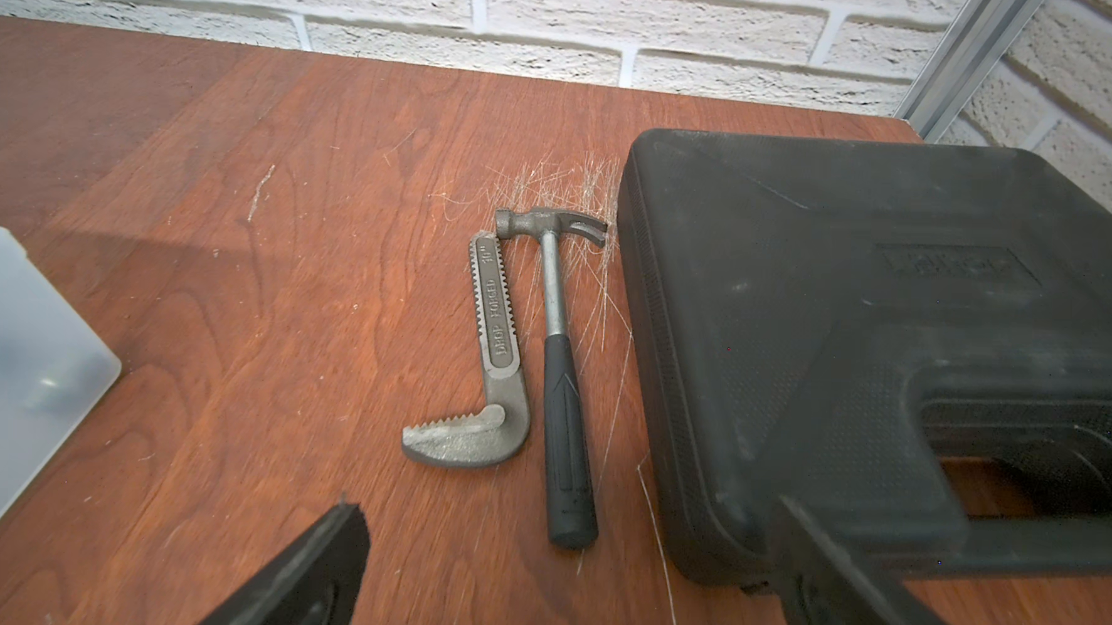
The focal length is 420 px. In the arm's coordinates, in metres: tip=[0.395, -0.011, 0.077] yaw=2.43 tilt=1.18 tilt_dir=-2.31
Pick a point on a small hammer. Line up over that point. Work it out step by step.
Small hammer: pixel (555, 335)
Spot straight below the gripper: (558, 580)
Offset right in the image ≈ -0.004 m
Offset up in the image ≈ 0.086 m
Image right, in the arm's axes = (cos(yaw), sin(yaw)) = (cos(2.43), sin(2.43)) = (-0.757, 0.653)
Image up, in the arm's axes = (-sin(yaw), cos(yaw)) = (-0.653, -0.757)
Move = offset right × image right + offset up × image up = -0.004 × (-0.757, 0.653) + 0.086 × (-0.653, -0.757) = (-0.053, -0.068) m
New position = tip + move = (0.395, -0.011) + (-0.053, -0.068) = (0.342, -0.079) m
Length of the move = √((-0.053)² + (-0.068)²) = 0.086 m
Lined up already (within 0.02 m)? 0.086 ≥ 0.02, so no
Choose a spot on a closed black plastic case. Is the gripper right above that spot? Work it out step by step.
Closed black plastic case: pixel (900, 309)
Spot straight below the gripper: (558, 580)
Offset right in the image ≈ 0.121 m
Offset up in the image ≈ 0.073 m
Image right, in the arm's axes = (cos(yaw), sin(yaw)) = (cos(2.43), sin(2.43)) = (-0.757, 0.653)
Image up, in the arm's axes = (-sin(yaw), cos(yaw)) = (-0.653, -0.757)
Move = offset right × image right + offset up × image up = 0.121 × (-0.757, 0.653) + 0.073 × (-0.653, -0.757) = (-0.139, 0.024) m
New position = tip + move = (0.395, -0.011) + (-0.139, 0.024) = (0.256, 0.013) m
Length of the move = √((-0.139)² + 0.024²) = 0.141 m
Lined up (within 0.02 m)? 0.141 ≥ 0.02, so no
